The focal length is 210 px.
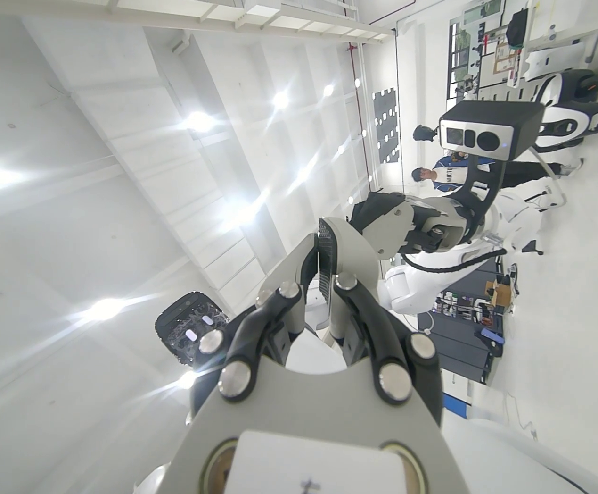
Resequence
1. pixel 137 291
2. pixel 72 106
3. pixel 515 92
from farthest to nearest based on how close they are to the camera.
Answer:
pixel 137 291 > pixel 72 106 > pixel 515 92

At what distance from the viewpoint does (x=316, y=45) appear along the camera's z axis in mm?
4938

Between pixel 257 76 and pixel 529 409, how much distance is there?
6.93 m

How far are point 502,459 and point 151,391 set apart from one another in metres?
4.96

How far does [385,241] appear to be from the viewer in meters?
0.19

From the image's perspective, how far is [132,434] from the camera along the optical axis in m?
3.83

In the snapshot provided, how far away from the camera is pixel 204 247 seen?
4.26 meters

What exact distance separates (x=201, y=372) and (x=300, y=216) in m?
5.79

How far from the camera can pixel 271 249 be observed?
5654 millimetres

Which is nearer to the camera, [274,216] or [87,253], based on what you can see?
[87,253]

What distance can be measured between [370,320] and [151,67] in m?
4.78

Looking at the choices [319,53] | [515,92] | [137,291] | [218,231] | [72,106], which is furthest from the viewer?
[319,53]

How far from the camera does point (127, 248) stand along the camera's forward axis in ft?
11.81

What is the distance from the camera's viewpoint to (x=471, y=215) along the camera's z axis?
0.21 m

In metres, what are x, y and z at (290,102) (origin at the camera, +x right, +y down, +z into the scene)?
(-0.184, -3.550, 4.884)

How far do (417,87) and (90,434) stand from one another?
962.4 cm

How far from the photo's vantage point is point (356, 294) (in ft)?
0.27

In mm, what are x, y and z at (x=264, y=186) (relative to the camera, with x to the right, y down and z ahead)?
(-786, -1441, 4941)

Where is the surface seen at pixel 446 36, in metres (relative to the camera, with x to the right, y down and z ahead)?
(3.562, -5.079, 4.387)

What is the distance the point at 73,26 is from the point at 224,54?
2.06 m

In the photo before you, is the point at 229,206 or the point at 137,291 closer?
the point at 137,291

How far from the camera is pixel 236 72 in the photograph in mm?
4034

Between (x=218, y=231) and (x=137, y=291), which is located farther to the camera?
(x=218, y=231)
